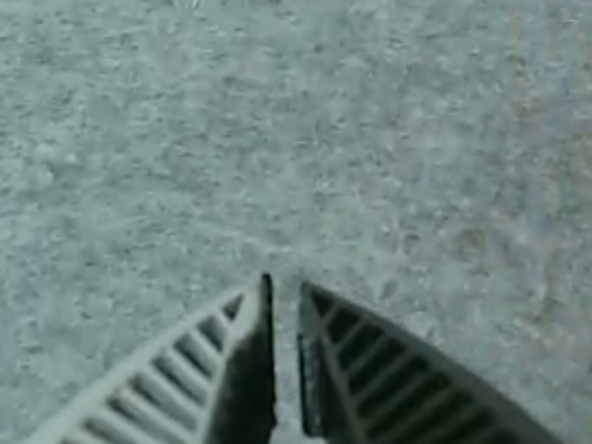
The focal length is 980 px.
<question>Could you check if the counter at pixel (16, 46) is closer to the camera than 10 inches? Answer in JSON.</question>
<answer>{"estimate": false}</answer>
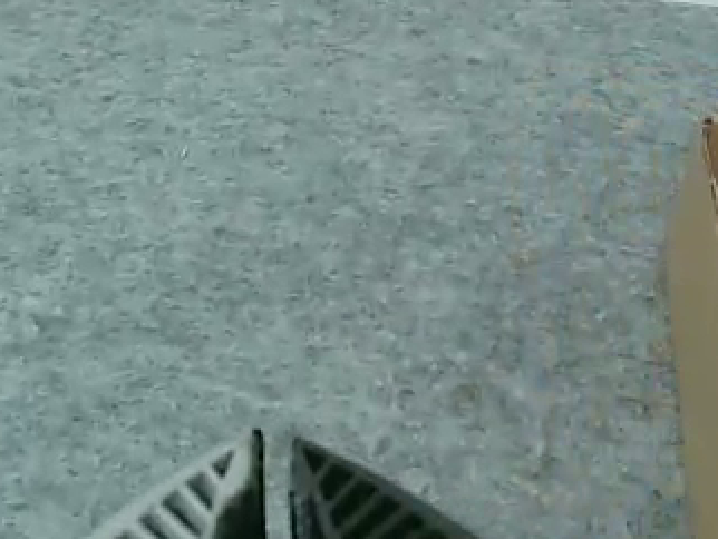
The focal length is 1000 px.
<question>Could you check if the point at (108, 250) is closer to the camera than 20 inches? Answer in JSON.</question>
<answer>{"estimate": true}</answer>
